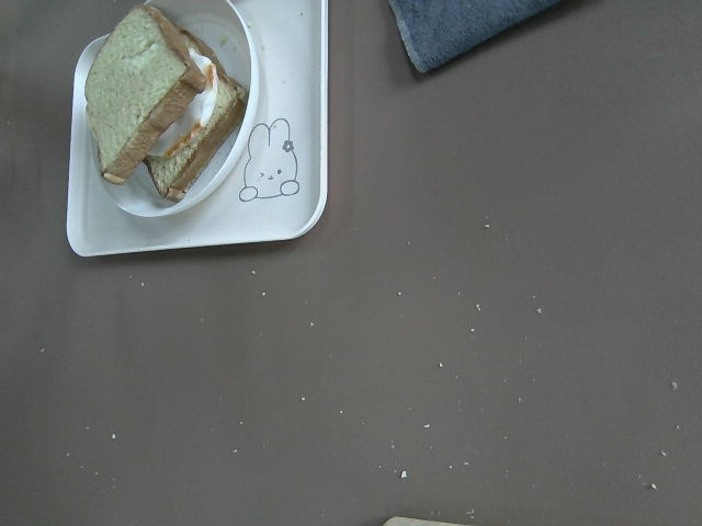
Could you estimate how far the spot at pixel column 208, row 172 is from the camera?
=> Estimated at 17.4 inches.
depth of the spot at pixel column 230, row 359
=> The camera is 16.2 inches from the spot at pixel column 230, row 359.
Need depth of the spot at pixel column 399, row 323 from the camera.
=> Roughly 13.5 inches.
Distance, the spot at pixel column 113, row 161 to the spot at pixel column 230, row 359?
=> About 7.6 inches.
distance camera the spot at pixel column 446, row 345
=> The spot at pixel column 446, row 345 sits about 12.8 inches away.
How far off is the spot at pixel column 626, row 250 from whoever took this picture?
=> Approximately 11.0 inches.
